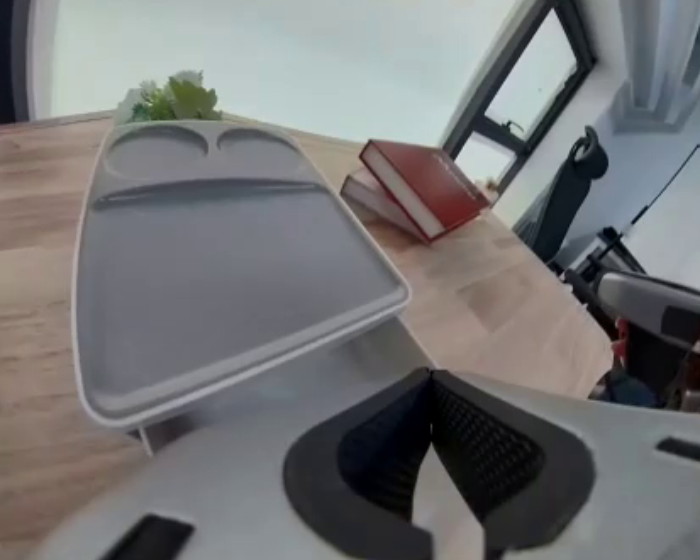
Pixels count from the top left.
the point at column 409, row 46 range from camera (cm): 68.8
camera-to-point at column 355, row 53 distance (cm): 66.9
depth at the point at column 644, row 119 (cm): 106.5
